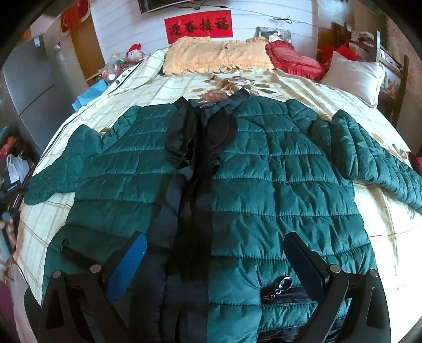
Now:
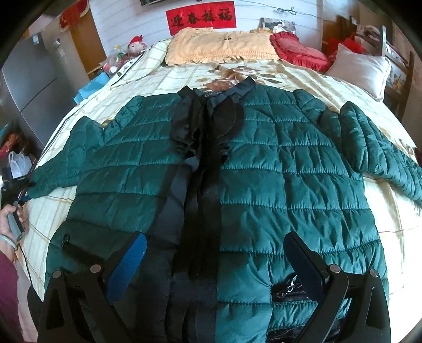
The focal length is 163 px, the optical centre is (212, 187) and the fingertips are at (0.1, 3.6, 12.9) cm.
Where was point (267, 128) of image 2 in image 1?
[259, 138]
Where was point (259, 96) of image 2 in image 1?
[251, 107]
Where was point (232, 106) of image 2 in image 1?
[225, 117]
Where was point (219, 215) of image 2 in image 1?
[210, 222]
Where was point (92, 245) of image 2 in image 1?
[90, 250]
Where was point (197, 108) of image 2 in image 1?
[191, 119]
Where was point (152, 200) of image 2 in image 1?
[147, 207]
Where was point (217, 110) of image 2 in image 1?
[210, 122]
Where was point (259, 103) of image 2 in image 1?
[252, 114]
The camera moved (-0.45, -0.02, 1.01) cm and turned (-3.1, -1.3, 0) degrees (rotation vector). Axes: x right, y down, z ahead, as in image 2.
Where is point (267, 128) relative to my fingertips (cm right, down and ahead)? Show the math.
Same point in image 1: (259, 138)
Lens distortion: small
Without the rotation = (259, 138) rotated by (3.1, 1.3, 0) degrees = (264, 128)
Disparity in x = 264 - 267 = -3 px, too small to triangulate
Depth: about 22.6 cm
Right of the camera: about 8.4 cm
Down from the camera: about -8.9 cm
From the fingertips = (right, down, depth) - fingertips = (8.4, -8.9, 22.6) - (0.1, 3.6, 12.9) = (8.3, -12.5, 9.7) cm
Between the fingers? no
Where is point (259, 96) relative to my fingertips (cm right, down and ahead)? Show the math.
Same point in image 1: (251, 107)
Lens distortion: too large to triangulate
Depth: about 26.4 cm
Right of the camera: about 8.8 cm
Down from the camera: about -17.0 cm
From the fingertips = (right, down, depth) - fingertips = (8.8, -17.0, 26.4) - (0.1, 3.6, 12.9) = (8.7, -20.6, 13.5) cm
Between the fingers? no
